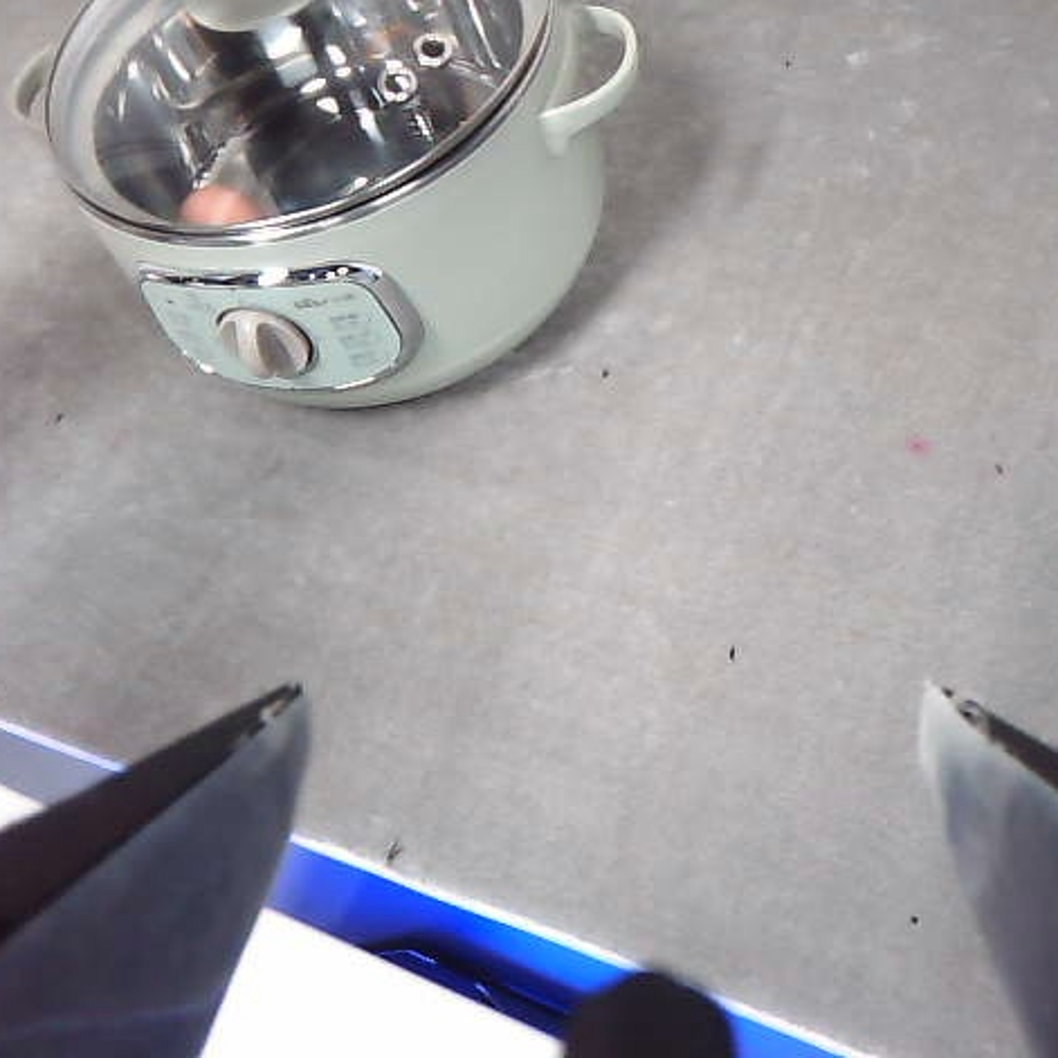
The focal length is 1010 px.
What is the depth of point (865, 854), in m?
0.39
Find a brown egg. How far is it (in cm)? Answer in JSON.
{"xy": [216, 205], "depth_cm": 49.9}
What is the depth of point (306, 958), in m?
0.40
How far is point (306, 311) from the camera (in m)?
0.43
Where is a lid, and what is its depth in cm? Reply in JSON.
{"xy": [225, 104], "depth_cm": 50.8}
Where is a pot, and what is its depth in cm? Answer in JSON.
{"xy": [365, 281], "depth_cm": 42.1}
